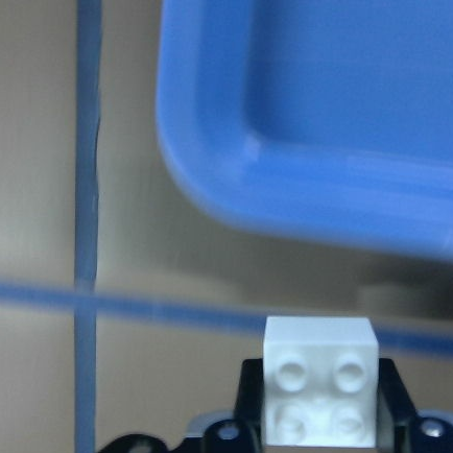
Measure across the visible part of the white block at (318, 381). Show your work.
Real size ≈ 3.1 cm
Opposite edges: (265, 380), (376, 383)
Size in pixels = √((376 - 265)² + (383 - 380)²) = 111 px
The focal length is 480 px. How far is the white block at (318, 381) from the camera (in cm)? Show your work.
Depth = focal length × real size / size in pixels = 480 × 3.1 / 111 = 13.4 cm
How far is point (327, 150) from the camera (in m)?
0.20
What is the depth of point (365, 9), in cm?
19.3
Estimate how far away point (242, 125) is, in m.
0.20
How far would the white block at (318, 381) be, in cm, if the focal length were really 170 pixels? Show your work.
Depth = focal length × real size / size in pixels = 170 × 3.1 / 111 = 4.7 cm
